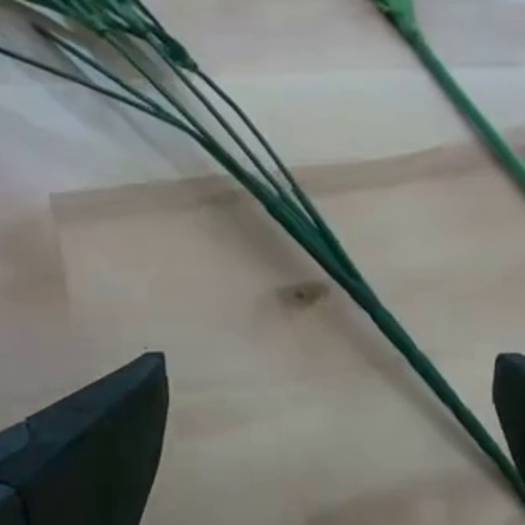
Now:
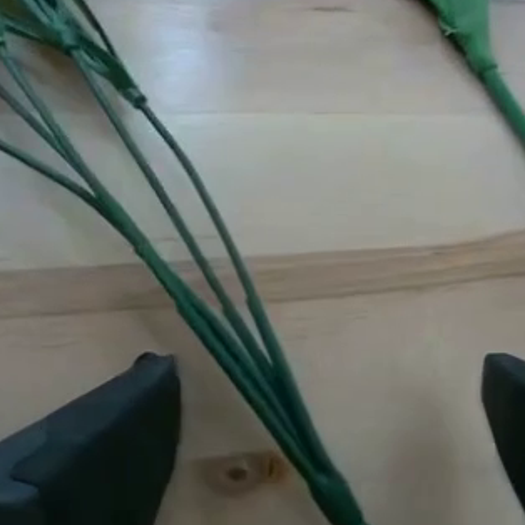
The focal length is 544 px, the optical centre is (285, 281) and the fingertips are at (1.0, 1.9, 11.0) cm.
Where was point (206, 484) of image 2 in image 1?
[282, 300]
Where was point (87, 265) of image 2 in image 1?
[181, 177]
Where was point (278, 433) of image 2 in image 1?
[332, 271]
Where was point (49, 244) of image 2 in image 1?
[151, 166]
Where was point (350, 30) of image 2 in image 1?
[313, 11]
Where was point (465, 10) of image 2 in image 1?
out of view
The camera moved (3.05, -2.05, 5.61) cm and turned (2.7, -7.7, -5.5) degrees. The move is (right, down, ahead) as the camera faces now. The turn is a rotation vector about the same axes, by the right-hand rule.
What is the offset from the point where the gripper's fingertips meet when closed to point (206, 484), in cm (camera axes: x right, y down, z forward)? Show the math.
In image 1: (282, 300)
Lens distortion: small
Without the rotation = (282, 300) rotated by (-2.7, 7.7, 5.5) degrees = (352, 329)
Disparity in y = 329 - 484 = -155 px
Pixels from centre = 329 - 281 = 48 px
Depth = (focal length · move down - pixels from centre · move ahead) / disparity = (544 · (-2.05) - 48 · 5.61) / (-155) = (-1115.2 - 269.28) / (-155) = -1384.48 / (-155) = 8.9 cm
Right of the camera = (x - centre x) · depth / focal length = (206 - 285) · 8.9 / 544 = -1.3 cm
Down from the camera = (y - centre y) · depth / focal length = (484 - 281) · 8.9 / 544 = 3.3 cm
From the fingertips = (right, down, depth) - fingertips = (-1.3, 3.3, 8.9) - (1.0, 1.9, 11.0) = (-2.3, 1.4, -2.1) cm
Between the fingers? maybe
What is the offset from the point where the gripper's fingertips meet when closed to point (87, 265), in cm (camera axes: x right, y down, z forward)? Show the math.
In image 1: (181, 177)
Lens distortion: small
Without the rotation = (181, 177) rotated by (-2.7, 7.7, 5.5) degrees = (265, 199)
Disparity in x = 265 - 87 = 178 px
Pixels from centre = 265 - 285 = -20 px
Depth = (focal length · move right - pixels from centre · move ahead) / disparity = (544 · 3.05 - (-20) · 5.61) / 178 = (1659.2 - (-112.2)) / 178 = 1771.4 / 178 = 10.0 cm
Right of the camera = (x - centre x) · depth / focal length = (87 - 285) · 10.0 / 544 = -3.6 cm
Down from the camera = (y - centre y) · depth / focal length = (265 - 281) · 10.0 / 544 = -0.3 cm
From the fingertips = (right, down, depth) - fingertips = (-3.6, -0.3, 10.0) - (1.0, 1.9, 11.0) = (-4.6, -2.2, -1.0) cm
Between the fingers? no
